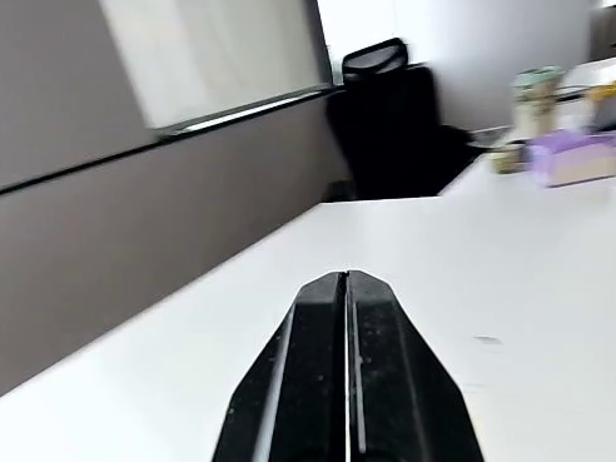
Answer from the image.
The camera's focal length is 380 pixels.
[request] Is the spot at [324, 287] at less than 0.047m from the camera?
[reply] no
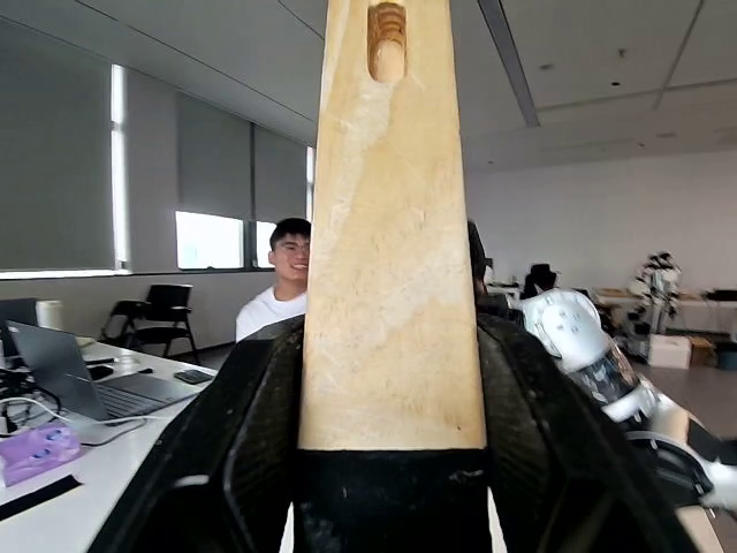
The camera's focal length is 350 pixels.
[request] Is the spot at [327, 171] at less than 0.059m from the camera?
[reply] no
